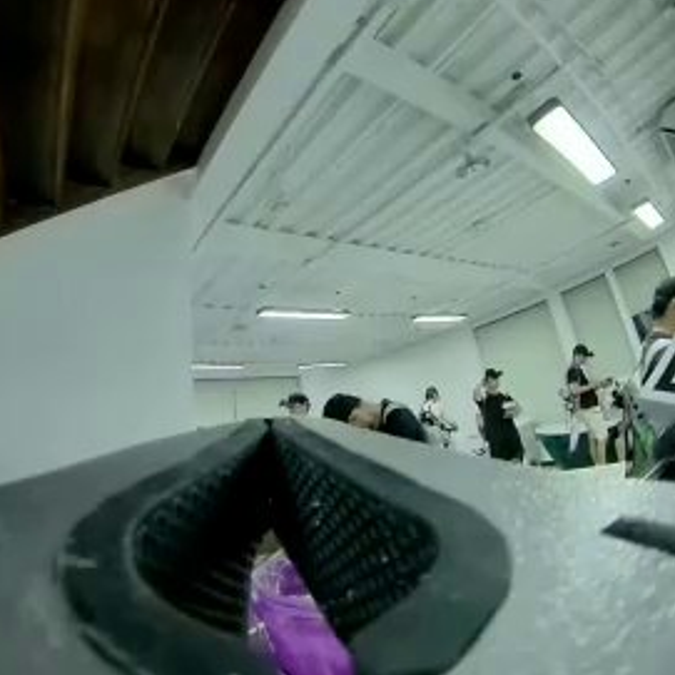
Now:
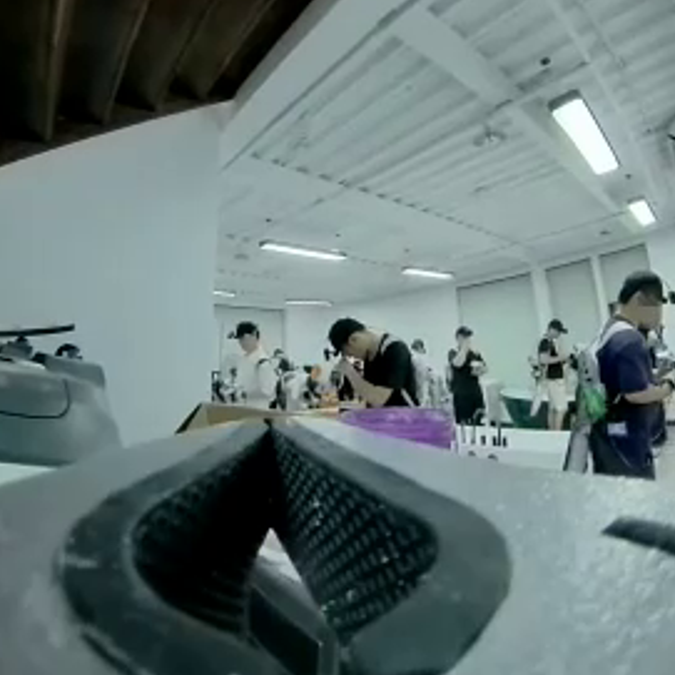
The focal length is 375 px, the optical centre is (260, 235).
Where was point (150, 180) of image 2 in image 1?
[112, 258]
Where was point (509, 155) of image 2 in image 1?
[499, 182]
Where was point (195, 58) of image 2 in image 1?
[144, 126]
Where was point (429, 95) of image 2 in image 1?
[402, 133]
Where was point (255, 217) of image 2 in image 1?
[247, 286]
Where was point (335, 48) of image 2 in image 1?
[286, 96]
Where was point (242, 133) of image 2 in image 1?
[211, 198]
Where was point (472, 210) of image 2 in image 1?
[472, 246]
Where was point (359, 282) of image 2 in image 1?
[371, 338]
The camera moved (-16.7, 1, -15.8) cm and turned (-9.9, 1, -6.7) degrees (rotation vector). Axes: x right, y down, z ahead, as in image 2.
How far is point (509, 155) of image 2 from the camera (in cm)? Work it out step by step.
In image 1: (499, 182)
Lens distortion: too large to triangulate
Depth by eye ≈ 278.8 cm
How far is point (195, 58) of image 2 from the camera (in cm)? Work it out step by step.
In image 1: (144, 126)
Lens distortion: too large to triangulate
Depth by eye ≈ 167.9 cm
